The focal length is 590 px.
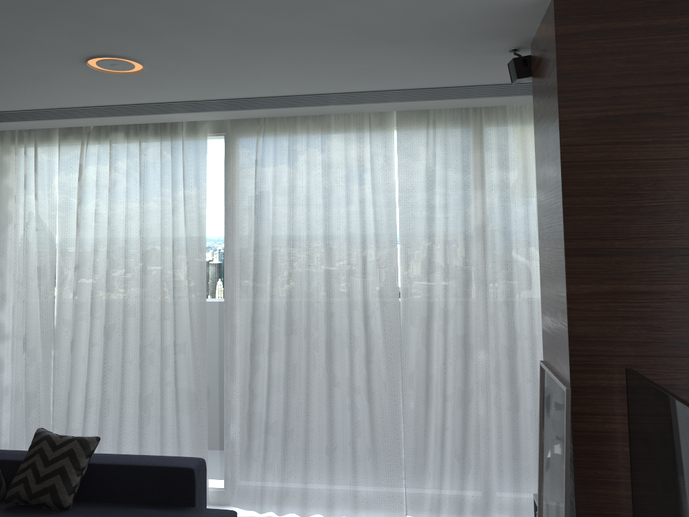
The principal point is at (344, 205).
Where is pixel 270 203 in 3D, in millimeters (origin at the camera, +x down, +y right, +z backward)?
(-12, -490, -3950)

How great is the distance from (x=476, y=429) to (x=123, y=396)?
233 centimetres

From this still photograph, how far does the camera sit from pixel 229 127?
4130 mm

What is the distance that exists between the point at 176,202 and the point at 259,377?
1290mm

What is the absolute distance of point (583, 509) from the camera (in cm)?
194

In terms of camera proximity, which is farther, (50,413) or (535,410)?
(50,413)

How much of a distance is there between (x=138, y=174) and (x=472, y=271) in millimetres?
2369

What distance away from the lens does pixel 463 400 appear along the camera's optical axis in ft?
11.9

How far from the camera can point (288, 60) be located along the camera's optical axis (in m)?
2.75

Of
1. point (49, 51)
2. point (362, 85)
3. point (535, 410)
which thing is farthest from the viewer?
point (535, 410)

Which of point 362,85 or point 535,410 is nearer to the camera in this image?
point 362,85

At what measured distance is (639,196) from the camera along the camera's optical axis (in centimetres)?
199

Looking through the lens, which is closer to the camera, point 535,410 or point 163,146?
point 535,410

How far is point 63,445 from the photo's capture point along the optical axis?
332 cm

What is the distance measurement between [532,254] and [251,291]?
5.91ft

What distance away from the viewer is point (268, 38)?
2457 millimetres

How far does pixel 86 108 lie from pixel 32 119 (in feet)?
1.86

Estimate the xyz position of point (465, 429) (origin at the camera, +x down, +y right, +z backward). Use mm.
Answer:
(1358, 735, -3599)

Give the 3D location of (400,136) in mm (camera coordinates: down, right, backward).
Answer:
(-445, 362, -3826)

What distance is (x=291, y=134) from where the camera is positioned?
3.90 m

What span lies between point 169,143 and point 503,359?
263cm

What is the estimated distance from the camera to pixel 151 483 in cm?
328

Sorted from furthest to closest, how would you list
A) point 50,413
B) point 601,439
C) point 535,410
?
point 50,413 → point 535,410 → point 601,439
